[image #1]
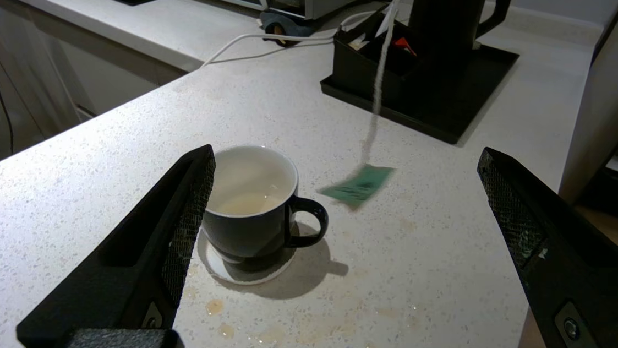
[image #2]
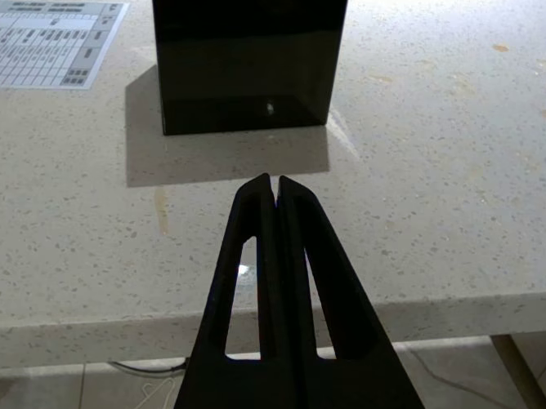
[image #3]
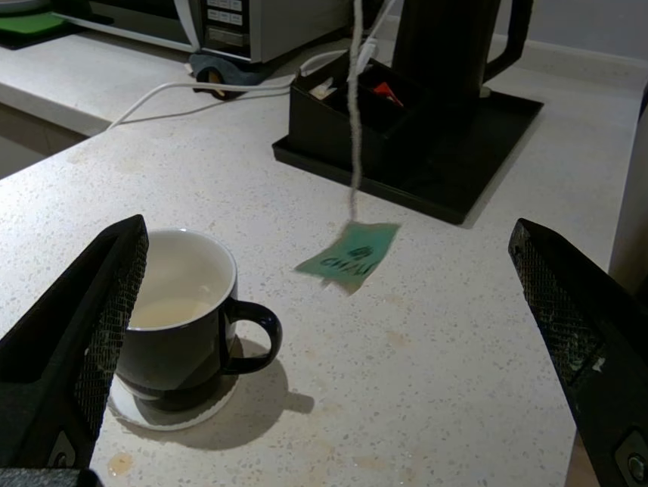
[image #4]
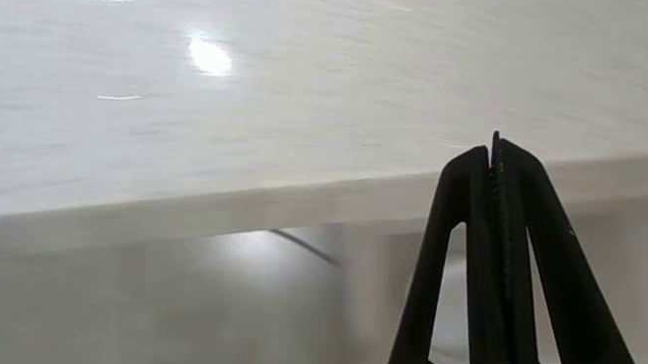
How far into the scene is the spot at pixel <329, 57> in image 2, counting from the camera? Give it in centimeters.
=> Around 40.9 centimeters.
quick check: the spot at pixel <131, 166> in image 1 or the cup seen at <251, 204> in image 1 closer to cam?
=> The cup seen at <251, 204> in image 1.
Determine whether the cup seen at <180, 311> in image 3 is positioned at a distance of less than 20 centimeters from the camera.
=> Nope.
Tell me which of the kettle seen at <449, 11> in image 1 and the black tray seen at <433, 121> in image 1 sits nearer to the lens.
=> The black tray.
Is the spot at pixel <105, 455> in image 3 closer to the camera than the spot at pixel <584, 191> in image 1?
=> Yep.
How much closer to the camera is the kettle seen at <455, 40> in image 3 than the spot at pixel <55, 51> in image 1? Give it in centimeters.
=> 49.3 centimeters.
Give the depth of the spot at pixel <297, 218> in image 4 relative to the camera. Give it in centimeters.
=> Around 28.2 centimeters.
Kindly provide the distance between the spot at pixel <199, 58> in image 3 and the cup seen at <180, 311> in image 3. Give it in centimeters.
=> Around 57.4 centimeters.
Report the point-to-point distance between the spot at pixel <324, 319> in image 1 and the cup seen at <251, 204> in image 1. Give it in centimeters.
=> Around 12.4 centimeters.
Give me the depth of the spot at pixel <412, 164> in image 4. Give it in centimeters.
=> Around 27.5 centimeters.
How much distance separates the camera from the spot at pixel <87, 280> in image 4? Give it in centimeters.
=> Around 109.7 centimeters.
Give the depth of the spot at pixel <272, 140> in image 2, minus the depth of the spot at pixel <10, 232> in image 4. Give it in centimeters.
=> 14.8 centimeters.
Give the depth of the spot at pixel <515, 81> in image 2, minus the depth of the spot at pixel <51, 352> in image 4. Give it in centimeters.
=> -52.5 centimeters.
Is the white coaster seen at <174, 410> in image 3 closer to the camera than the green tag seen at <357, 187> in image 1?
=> Yep.
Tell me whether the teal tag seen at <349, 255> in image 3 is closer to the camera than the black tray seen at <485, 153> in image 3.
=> Yep.
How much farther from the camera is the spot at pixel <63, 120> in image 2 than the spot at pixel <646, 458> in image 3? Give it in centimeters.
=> 35.6 centimeters.
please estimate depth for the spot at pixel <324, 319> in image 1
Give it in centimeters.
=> Around 31.7 centimeters.
